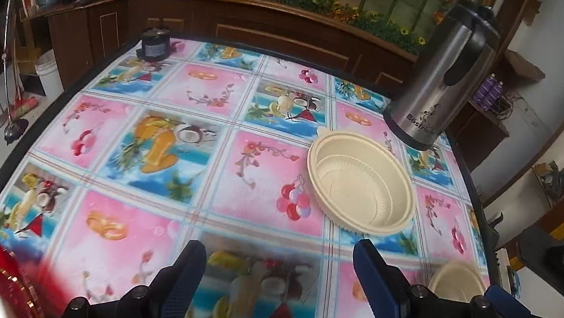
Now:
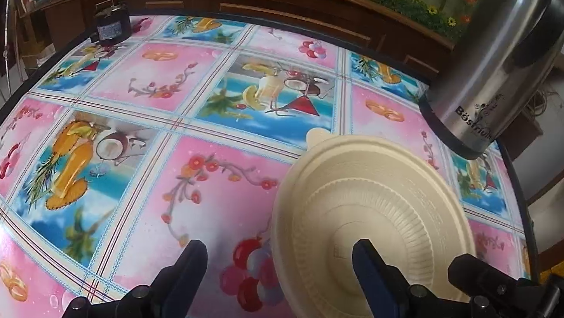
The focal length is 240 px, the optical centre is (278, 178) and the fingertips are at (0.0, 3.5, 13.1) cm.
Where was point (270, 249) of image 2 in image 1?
[300, 189]
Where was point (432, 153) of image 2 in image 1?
[391, 145]
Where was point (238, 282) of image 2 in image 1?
[286, 205]
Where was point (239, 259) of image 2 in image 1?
[285, 194]
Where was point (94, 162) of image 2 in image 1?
[179, 144]
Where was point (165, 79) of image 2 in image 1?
[214, 94]
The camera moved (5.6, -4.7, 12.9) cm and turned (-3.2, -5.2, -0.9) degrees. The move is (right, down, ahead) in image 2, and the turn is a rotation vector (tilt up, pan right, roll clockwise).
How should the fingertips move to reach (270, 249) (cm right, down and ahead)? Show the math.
In image 1: (300, 189)
Lens distortion: small
With the camera's turn undone = (300, 189) rotated by (3.2, 5.2, 0.9) degrees = (322, 176)
Disparity in y = 176 - 249 = -73 px
Pixels from centre = 176 - 178 = -2 px
Depth = (focal length * move down - pixels from centre * move ahead) / disparity = (240 * (-4.7) - (-2) * 12.9) / (-73) = (-1128 - (-25.8)) / (-73) = -1102.2 / (-73) = 15.1 cm
Right of the camera ≈ -0.6 cm
Down from the camera ≈ 4.6 cm
From the fingertips = (right, down, depth) - fingertips = (-0.6, 4.6, 15.1) - (0.0, 3.5, 13.1) = (-0.6, 1.1, 2.0) cm
Between the fingers? no
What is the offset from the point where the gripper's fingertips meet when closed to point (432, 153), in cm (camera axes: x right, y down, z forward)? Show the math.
In image 1: (391, 145)
Lens distortion: large, but it mostly cancels out here
With the camera's turn undone = (391, 145) rotated by (3.2, 5.2, 0.9) degrees = (421, 131)
Disparity in y = 131 - 153 = -22 px
Pixels from centre = 131 - 178 = -47 px
Depth = (focal length * move down - pixels from centre * move ahead) / disparity = (240 * (-4.7) - (-47) * 12.9) / (-22) = (-1128 - (-606.3)) / (-22) = -521.7 / (-22) = 23.7 cm
Right of the camera ≈ 17.9 cm
Down from the camera ≈ -2.9 cm
From the fingertips = (right, down, depth) - fingertips = (17.9, -2.9, 23.7) - (0.0, 3.5, 13.1) = (17.9, -6.4, 10.6) cm
Between the fingers? no
